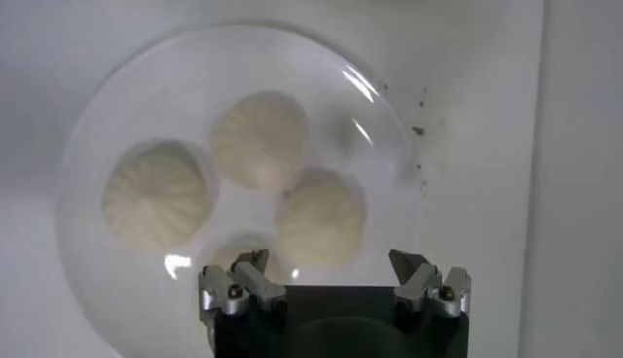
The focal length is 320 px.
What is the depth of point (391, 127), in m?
0.32
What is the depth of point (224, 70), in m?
0.29
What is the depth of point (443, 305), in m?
0.15
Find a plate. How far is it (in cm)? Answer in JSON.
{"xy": [107, 281], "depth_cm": 26.9}
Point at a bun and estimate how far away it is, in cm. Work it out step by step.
Position in the image: (257, 138)
Opposite edges: (250, 188), (266, 91)
Apparent size = sqrt((266 - 250)^2 + (188 - 91)^2) = 98 px
Real size ≈ 9.3 cm
Distance from the camera = focal length * real size / apparent size = 320 * 9.3 / 98 = 30.4 cm
